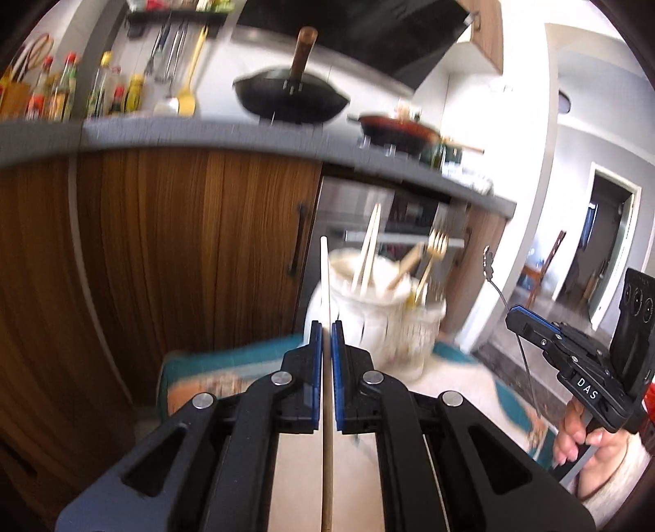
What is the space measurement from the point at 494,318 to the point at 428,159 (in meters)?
0.927

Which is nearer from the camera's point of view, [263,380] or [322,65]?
[263,380]

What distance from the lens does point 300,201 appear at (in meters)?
0.468

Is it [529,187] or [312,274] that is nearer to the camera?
[312,274]

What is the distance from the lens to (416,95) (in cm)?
106.6

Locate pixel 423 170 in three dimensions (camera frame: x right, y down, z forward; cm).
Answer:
(24.0, -23.7, 54.1)

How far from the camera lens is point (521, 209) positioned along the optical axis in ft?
2.932

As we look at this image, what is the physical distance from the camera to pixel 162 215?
1.158 ft

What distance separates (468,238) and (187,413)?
0.979 meters

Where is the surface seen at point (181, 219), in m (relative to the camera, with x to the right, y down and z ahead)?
(-0.243, -0.083, 0.373)

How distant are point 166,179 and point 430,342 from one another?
17.51 inches

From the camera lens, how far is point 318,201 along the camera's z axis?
0.485 meters

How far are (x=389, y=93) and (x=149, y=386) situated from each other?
4.875 feet

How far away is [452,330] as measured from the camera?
115.9cm

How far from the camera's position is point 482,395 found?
285 millimetres

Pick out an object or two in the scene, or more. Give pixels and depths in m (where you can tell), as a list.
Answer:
- pale jar (360, 302): 0.198 m
- patterned cloth (229, 368): 0.263 m
- chopstick (326, 278)

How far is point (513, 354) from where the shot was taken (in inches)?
50.04

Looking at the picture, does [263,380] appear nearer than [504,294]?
Yes
